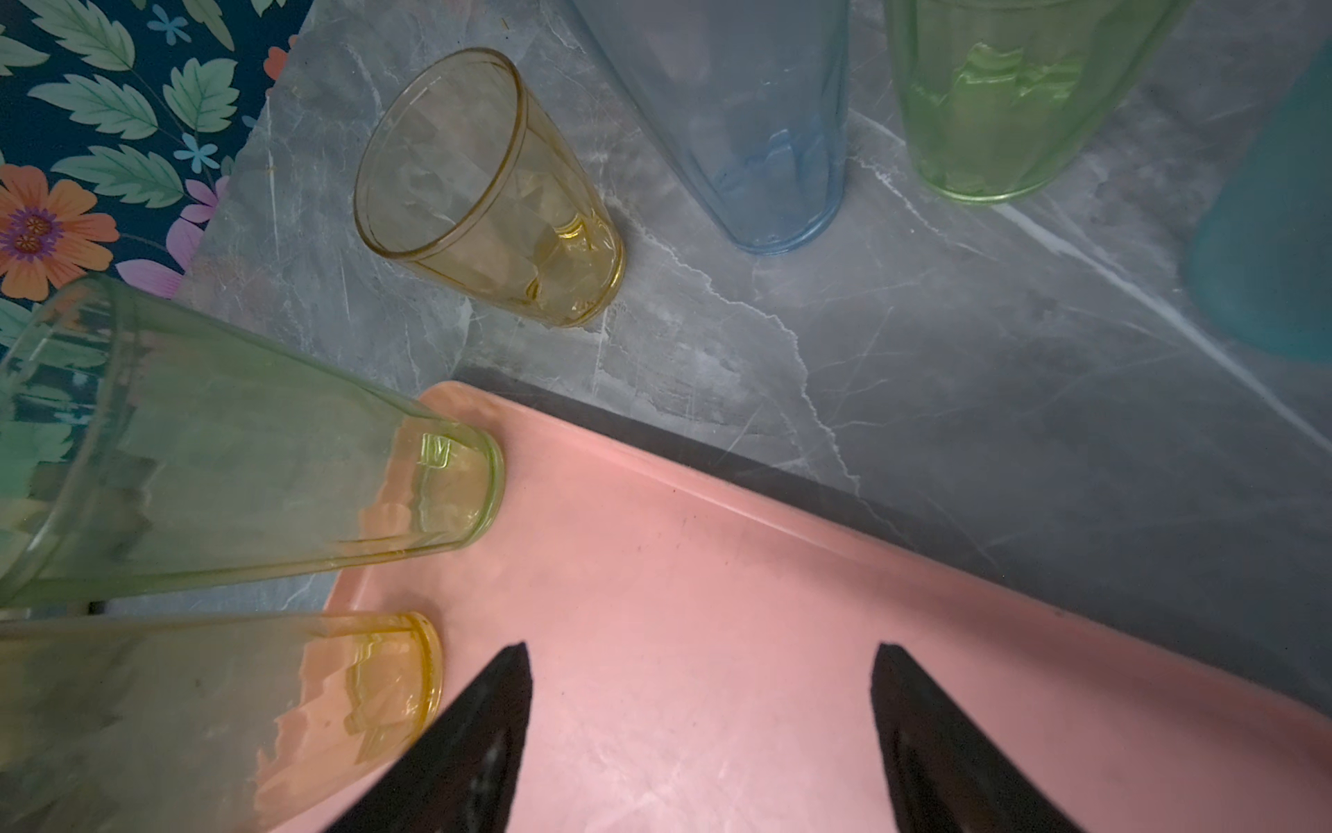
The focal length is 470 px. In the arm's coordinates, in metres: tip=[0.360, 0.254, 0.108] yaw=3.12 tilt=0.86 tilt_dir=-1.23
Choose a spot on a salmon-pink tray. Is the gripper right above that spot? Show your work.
Salmon-pink tray: at (720, 577)
Going straight down, the gripper lands at: (784, 622)
Error right in the image ≈ -0.024 m
Error up in the image ≈ 0.014 m
Image right, in the arm's axes = (cos(yaw), sin(yaw)) = (cos(3.12), sin(3.12)) = (-1.000, 0.022)
Image up, in the arm's axes = (-sin(yaw), cos(yaw)) = (-0.022, -1.000)
Move = error right × image right + error up × image up = -0.024 × (-1.000, 0.022) + 0.014 × (-0.022, -1.000) = (0.024, -0.015) m
Goal = tip + move = (0.360, 0.254) + (0.024, -0.015) = (0.384, 0.239) m
Distance to move = √(0.024² + (-0.015)²) = 0.028 m
Lined up (within 0.02 m)? 0.028 ≥ 0.02, so no
